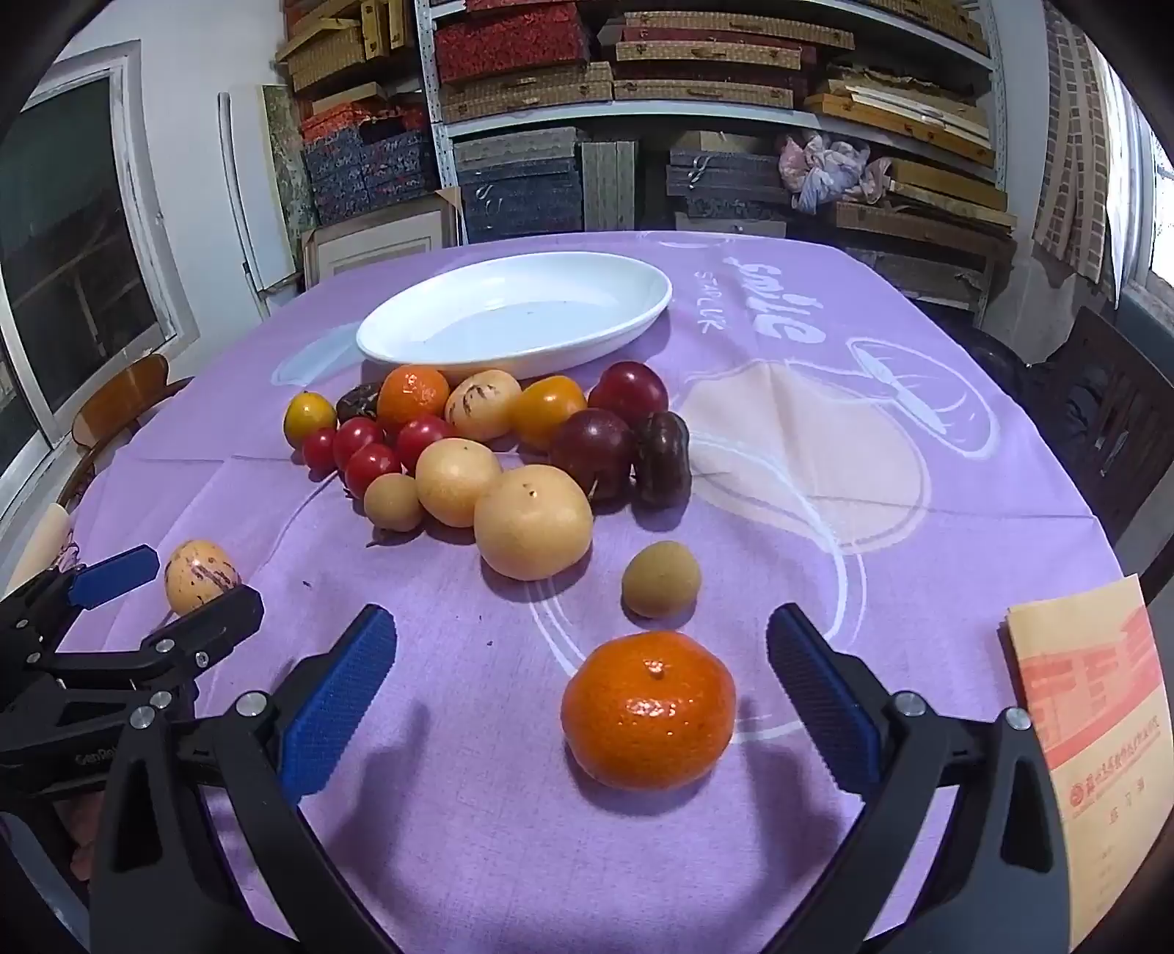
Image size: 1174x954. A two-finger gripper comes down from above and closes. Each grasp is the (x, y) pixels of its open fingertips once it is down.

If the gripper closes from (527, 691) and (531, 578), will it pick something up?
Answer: No

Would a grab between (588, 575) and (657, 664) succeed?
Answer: No

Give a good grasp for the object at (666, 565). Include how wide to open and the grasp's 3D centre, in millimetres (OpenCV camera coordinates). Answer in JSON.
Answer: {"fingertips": [[596, 585], [727, 595]], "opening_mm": 50, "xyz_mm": [30, 40, 162]}

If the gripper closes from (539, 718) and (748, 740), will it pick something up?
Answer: Yes

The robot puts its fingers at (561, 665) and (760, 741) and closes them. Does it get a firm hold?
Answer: Yes

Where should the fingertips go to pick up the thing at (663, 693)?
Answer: [[532, 717], [755, 740]]

